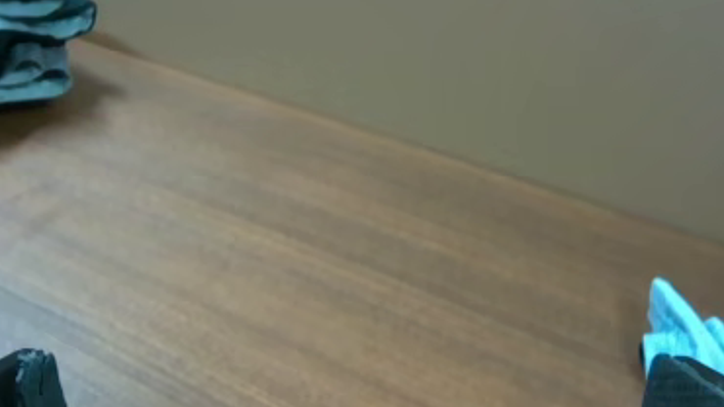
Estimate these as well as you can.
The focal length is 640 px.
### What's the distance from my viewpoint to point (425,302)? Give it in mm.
Estimated at 435 mm.

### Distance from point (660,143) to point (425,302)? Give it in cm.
28.2 cm or so.

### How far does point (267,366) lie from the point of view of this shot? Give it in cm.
Roughly 36.0 cm from the viewpoint.

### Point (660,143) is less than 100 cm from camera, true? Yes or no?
yes

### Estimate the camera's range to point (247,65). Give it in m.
I'd estimate 0.696 m.

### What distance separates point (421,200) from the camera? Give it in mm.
The camera is 556 mm from point (421,200).

